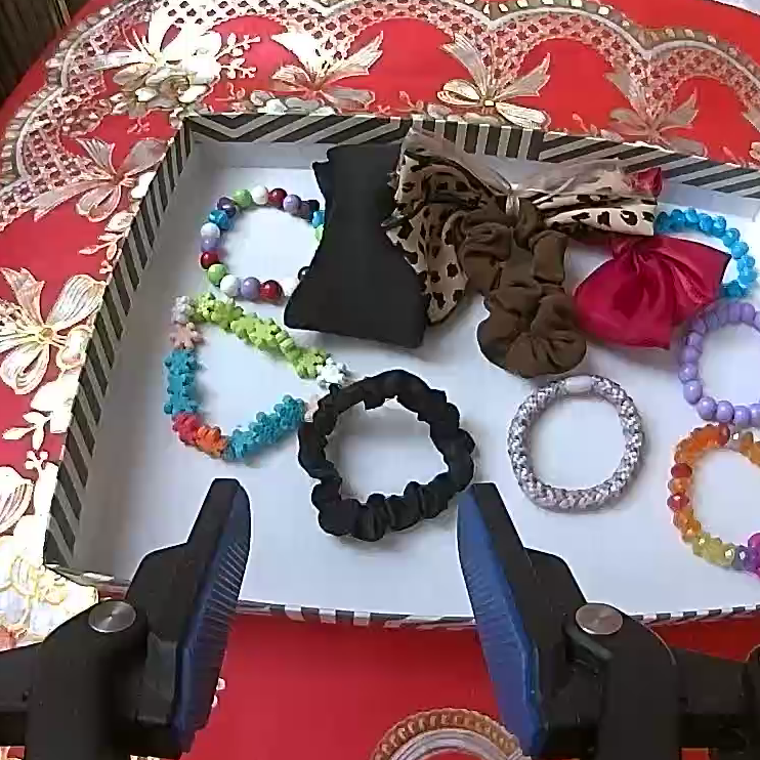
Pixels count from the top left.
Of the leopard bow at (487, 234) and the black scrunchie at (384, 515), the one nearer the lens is the black scrunchie.
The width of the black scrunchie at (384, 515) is 58 millimeters.
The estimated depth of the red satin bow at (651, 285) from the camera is 257 millimeters.
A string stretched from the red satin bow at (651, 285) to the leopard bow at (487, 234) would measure 78 millimeters.
